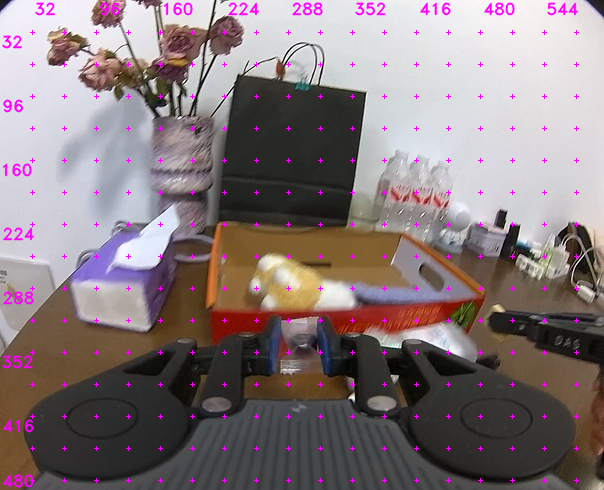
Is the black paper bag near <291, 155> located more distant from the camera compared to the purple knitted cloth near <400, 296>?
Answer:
yes
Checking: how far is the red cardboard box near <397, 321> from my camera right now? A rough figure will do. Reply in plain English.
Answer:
I'd say 27 cm.
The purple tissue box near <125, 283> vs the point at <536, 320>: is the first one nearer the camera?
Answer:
no
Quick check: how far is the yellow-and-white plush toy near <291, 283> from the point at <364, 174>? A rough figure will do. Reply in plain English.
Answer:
Best guess: 46 cm.
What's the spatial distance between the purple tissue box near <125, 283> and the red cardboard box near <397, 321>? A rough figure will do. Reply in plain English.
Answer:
That's roughly 28 cm.
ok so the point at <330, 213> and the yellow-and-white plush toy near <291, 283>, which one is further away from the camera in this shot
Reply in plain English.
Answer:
the point at <330, 213>
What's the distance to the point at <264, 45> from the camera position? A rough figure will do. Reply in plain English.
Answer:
It's about 49 cm away.
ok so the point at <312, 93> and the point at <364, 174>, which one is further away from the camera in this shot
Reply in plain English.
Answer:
the point at <364, 174>
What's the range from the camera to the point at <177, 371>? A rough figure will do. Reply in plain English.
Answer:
I'd estimate 7 cm.
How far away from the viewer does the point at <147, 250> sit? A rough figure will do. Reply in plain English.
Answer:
Looks like 27 cm.
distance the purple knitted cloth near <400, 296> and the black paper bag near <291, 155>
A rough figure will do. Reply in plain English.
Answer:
About 34 cm, straight-line.
